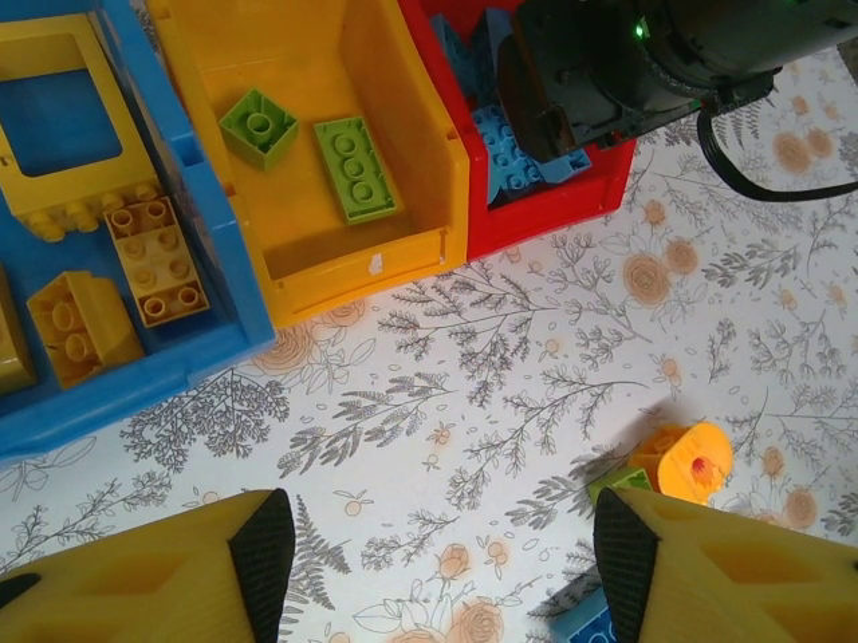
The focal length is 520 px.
**If this photo is mirrored horizontally, which side of the orange-yellow plastic bricks at 154,263 will the lime green plastic bricks at 355,166 be on, right or left?
A) right B) left**
B) left

**To get the lime green plastic bricks at 355,166 farther from the gripper, should someone slide it left or right in the camera image?
A) right B) left**
B) left

**Imagine arms parked at each side of the frame. Which arm, right or left, would need to stretch more to reach the orange-yellow plastic bricks at 154,263?
A) right B) left**
A) right

